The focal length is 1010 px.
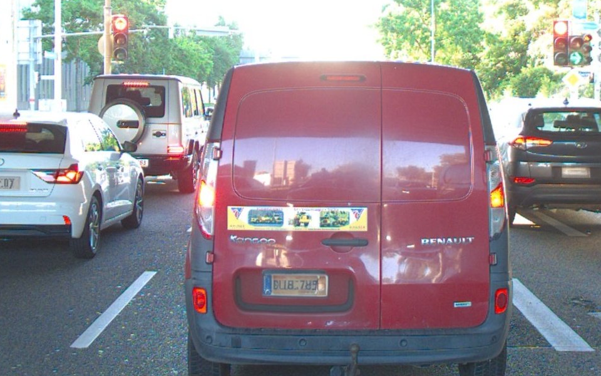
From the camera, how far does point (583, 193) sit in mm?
12512

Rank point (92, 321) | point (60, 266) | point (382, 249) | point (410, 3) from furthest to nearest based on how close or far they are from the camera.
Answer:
point (410, 3)
point (60, 266)
point (92, 321)
point (382, 249)

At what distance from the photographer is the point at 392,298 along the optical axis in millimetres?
5098

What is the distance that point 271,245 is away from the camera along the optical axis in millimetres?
5136

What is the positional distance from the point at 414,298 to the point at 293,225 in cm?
70

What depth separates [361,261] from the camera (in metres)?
5.09

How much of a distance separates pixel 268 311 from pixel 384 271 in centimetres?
61

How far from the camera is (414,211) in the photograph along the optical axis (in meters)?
5.08

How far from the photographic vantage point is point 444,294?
16.7ft

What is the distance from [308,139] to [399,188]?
52cm

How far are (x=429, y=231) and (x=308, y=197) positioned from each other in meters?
0.63

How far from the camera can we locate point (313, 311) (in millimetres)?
5092

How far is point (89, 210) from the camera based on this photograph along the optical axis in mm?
10050

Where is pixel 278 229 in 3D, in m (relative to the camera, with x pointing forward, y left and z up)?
(5.09, 0.10, -0.19)

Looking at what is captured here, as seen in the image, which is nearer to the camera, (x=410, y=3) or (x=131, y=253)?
(x=131, y=253)

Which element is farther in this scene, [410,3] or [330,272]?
[410,3]

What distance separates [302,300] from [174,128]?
12.3m

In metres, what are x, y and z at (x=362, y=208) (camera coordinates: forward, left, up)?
(5.10, -0.31, -0.10)

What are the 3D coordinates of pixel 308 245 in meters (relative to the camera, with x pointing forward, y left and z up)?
(5.09, -0.04, -0.27)

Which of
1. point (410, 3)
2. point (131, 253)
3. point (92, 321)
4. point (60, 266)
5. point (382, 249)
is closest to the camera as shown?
point (382, 249)

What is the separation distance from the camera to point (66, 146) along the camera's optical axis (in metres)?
10.0

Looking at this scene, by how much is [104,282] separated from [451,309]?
467 cm

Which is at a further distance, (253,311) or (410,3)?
(410,3)
